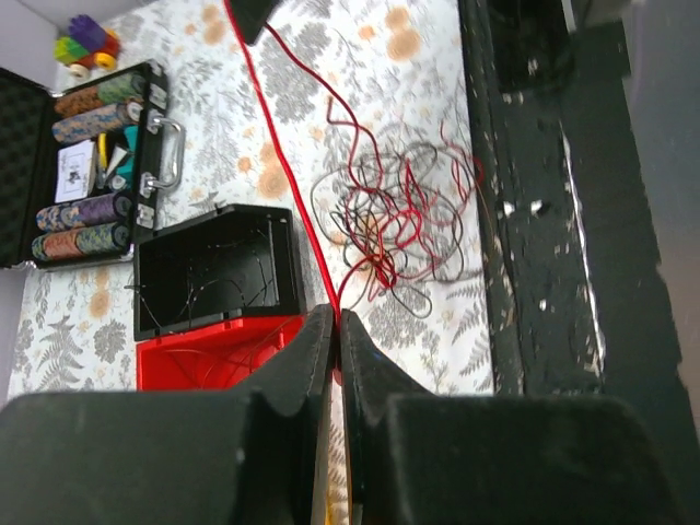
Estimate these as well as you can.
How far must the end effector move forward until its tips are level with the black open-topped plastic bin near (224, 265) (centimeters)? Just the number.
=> 25.3
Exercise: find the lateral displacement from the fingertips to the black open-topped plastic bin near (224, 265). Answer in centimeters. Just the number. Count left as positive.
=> 14.2
